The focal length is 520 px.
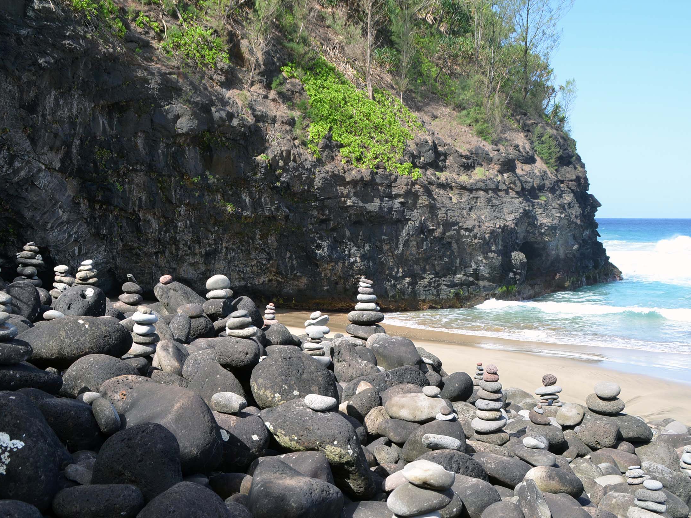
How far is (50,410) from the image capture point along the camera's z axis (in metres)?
3.34

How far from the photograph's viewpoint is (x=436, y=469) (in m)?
3.43

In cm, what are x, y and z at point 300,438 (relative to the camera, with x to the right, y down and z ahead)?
(-34, 135, 392)

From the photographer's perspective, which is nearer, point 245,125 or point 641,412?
point 641,412

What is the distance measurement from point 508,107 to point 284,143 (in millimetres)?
11996

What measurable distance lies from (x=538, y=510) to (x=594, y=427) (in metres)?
2.39

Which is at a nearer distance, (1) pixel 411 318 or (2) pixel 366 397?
(2) pixel 366 397

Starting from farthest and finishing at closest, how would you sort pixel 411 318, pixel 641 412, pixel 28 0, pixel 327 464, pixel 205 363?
pixel 411 318 > pixel 28 0 > pixel 641 412 > pixel 205 363 > pixel 327 464

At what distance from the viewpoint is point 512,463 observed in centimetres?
441

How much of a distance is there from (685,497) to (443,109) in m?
17.2

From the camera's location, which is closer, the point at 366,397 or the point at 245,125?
the point at 366,397

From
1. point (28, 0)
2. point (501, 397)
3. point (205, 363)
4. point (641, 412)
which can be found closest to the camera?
point (205, 363)

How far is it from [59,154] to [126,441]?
9.54 m

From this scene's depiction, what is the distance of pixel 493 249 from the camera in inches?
686

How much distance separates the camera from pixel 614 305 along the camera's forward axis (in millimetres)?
19059

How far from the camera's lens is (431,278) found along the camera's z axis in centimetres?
1659

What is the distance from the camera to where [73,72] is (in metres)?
10.5

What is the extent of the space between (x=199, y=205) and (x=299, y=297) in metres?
4.23

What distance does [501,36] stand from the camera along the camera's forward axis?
21429 millimetres

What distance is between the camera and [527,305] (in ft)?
59.0

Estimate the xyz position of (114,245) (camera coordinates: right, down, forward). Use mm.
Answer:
(-5427, -317, 12175)

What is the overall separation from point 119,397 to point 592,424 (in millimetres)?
4796

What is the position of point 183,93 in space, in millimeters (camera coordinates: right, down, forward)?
(-3729, -3806, 11920)
